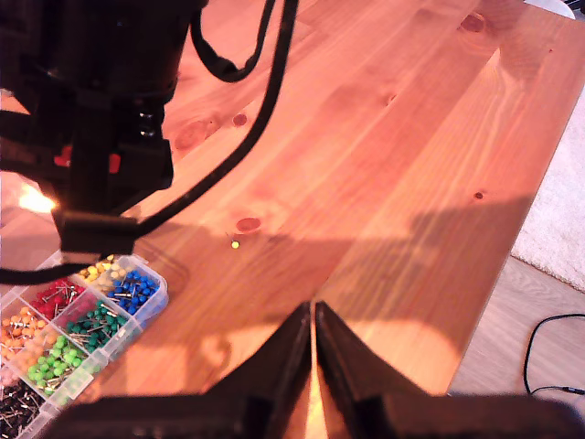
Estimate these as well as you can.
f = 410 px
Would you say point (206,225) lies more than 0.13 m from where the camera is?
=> yes
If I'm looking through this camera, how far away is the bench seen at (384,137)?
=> 0.329 m
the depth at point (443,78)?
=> 0.378 m
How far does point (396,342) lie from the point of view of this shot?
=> 0.233 m
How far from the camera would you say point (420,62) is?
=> 0.389 m
